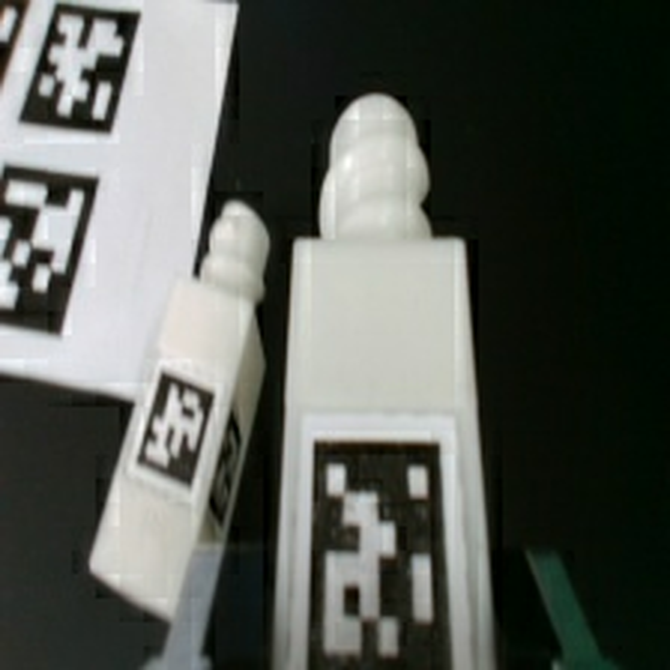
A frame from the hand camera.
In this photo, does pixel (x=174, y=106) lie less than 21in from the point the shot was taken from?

Yes.

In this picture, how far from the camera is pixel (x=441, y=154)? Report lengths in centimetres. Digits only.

21.9

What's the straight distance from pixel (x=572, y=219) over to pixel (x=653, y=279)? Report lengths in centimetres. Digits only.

3.5

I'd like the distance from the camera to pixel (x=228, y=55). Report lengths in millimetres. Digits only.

234

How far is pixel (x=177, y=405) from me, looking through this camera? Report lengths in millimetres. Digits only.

154

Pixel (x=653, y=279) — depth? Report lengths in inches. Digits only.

7.9

